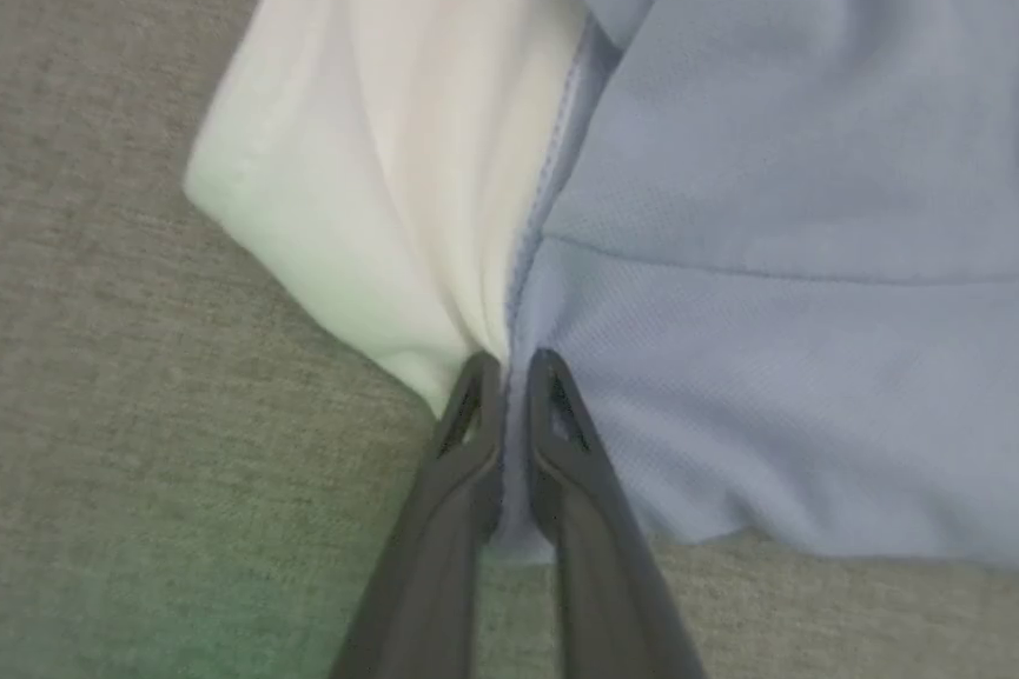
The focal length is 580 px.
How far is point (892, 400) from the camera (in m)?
0.105
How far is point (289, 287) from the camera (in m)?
0.099
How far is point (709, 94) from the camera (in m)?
0.111
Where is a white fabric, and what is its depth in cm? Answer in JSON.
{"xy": [378, 127], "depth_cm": 10.5}
